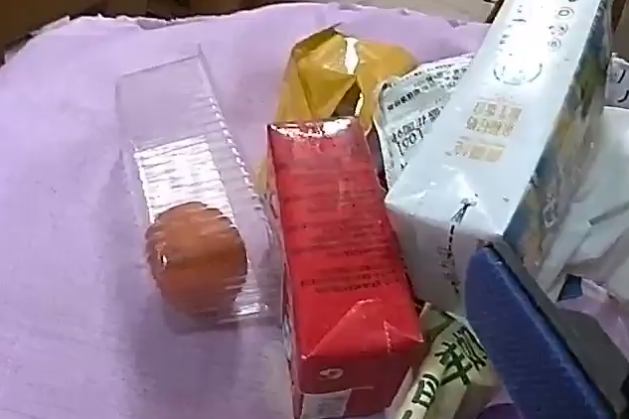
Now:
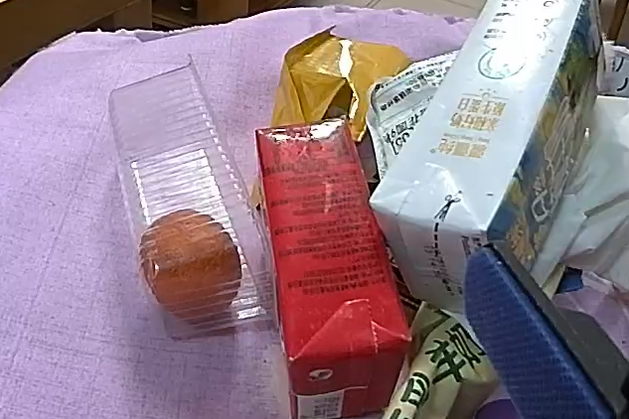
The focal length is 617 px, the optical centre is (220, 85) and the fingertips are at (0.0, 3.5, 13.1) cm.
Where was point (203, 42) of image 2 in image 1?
[208, 32]
